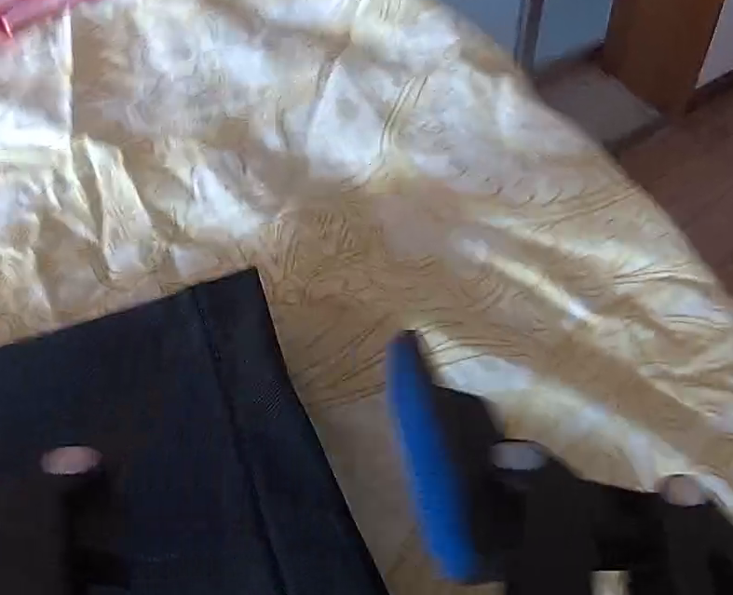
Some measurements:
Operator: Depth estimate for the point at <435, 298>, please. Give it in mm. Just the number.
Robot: 172
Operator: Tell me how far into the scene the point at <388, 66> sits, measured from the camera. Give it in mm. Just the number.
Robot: 225
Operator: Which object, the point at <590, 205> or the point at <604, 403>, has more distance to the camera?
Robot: point at <590, 205>
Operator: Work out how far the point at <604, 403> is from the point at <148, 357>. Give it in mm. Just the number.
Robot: 129
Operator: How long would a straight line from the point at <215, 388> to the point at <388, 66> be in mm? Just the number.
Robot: 151
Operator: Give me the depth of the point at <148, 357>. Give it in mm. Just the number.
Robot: 154
